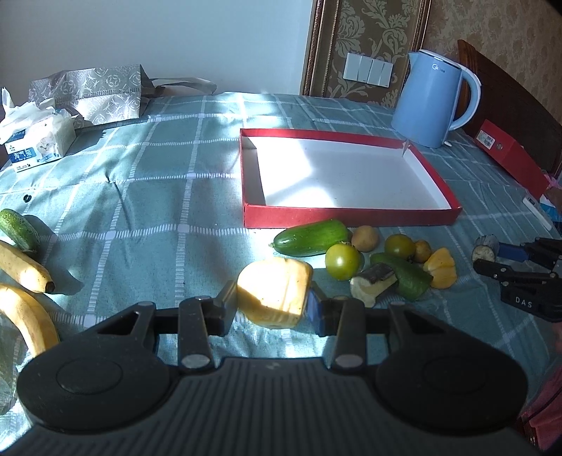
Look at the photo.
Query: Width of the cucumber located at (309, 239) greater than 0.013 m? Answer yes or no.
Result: Yes
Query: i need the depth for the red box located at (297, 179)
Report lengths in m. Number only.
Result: 0.358
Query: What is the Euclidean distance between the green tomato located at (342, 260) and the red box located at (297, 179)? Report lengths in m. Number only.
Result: 0.157
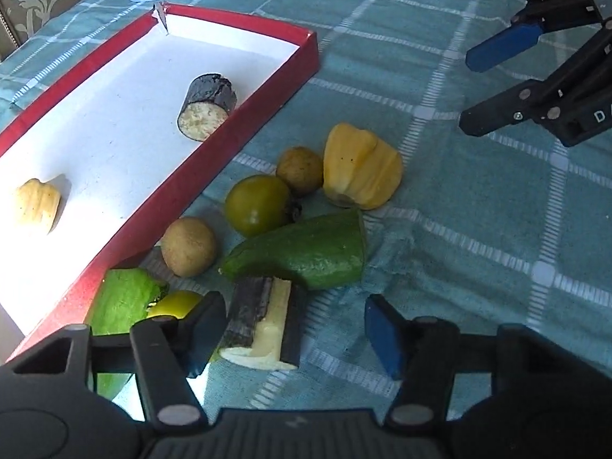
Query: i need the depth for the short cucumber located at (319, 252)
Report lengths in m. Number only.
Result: 0.172
